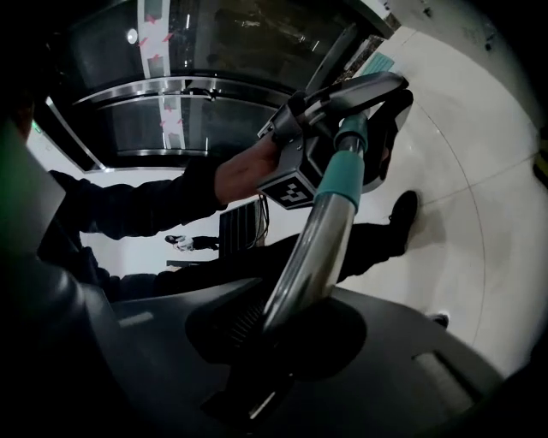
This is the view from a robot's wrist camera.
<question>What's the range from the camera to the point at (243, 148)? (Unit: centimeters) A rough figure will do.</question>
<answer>150</answer>
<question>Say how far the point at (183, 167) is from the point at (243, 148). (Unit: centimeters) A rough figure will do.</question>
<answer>82</answer>
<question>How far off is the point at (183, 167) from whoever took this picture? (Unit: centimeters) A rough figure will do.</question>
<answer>141</answer>
